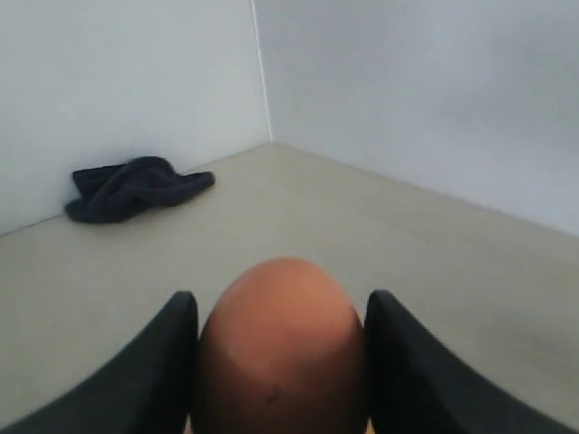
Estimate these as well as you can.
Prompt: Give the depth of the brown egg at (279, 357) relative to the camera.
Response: In this image, the depth of the brown egg at (279, 357) is roughly 9.3 cm.

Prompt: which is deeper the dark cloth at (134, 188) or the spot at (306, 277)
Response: Between the dark cloth at (134, 188) and the spot at (306, 277), the one lying at greater depth is the dark cloth at (134, 188).

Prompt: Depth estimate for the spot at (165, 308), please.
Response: The spot at (165, 308) has a depth from the camera of 10.7 cm.

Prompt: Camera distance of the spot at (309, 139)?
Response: The z-distance from the camera to the spot at (309, 139) is 78.1 cm.

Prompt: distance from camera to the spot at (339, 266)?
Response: The camera depth at the spot at (339, 266) is 48.7 cm.

